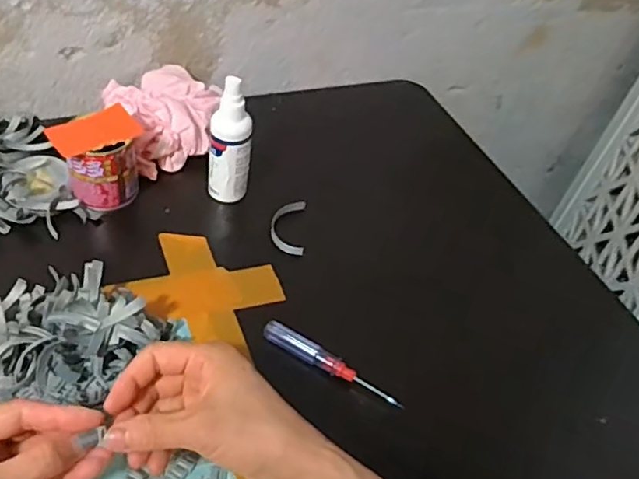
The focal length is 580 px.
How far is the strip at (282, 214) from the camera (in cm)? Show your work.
Edge pixels: (296, 201), (293, 257)
True size ≈ 5.5 cm
Size in pixels = sqrt((296 - 293)^2 + (257 - 201)^2) = 56 px
Depth = focal length * true size / size in pixels = 580 * 5.5 / 56 = 57.0 cm
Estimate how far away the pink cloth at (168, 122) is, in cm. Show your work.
Edge pixels: (149, 70), (195, 156)
True size ≈ 10.7 cm
Size in pixels = sqrt((195 - 149)^2 + (156 - 70)^2) = 98 px
Depth = focal length * true size / size in pixels = 580 * 10.7 / 98 = 63.3 cm
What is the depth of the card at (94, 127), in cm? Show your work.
Edge pixels: (53, 146), (134, 119)
True size ≈ 8.0 cm
Size in pixels = sqrt((134 - 53)^2 + (146 - 119)^2) = 85 px
Depth = focal length * true size / size in pixels = 580 * 8.0 / 85 = 54.6 cm
